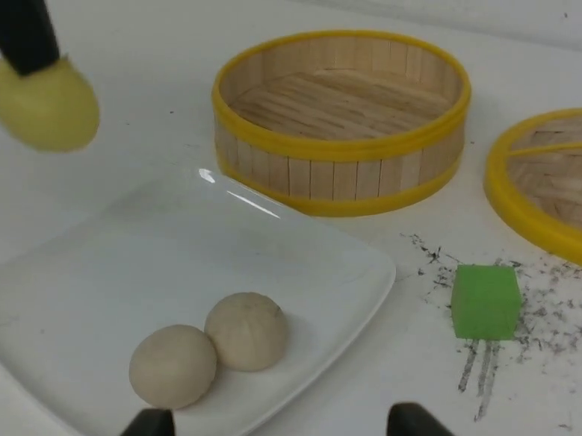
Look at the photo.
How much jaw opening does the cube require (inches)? It's about 1.7 inches across.
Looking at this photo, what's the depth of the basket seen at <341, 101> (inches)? The depth is 25.3 inches.
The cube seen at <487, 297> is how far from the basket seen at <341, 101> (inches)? Around 11.5 inches, point to point.
